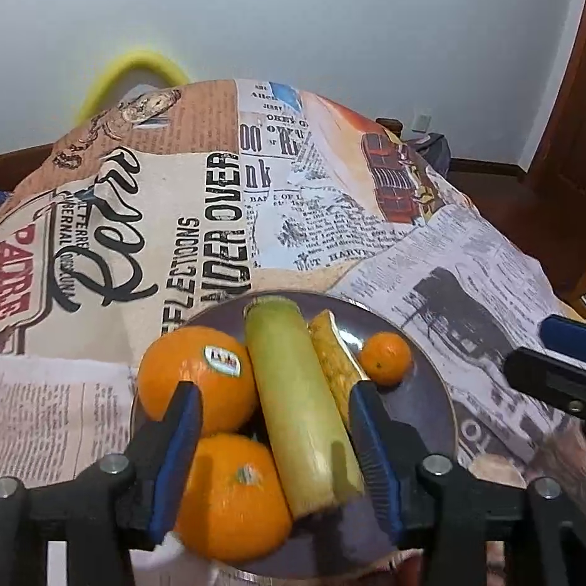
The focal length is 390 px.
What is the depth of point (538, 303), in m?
0.34
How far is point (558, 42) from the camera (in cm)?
134.7
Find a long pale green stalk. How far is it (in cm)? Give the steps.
Location: (296, 410)
Opposite edges: (263, 413), (331, 391)
Size in the image = √((331 − 263)² + (413 − 391)²) = 71 px
Physical size ≈ 3.2 cm
Distance from the camera = focal length × physical size / size in the image = 390 × 3.2 / 71 = 17.6 cm
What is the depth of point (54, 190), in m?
0.45
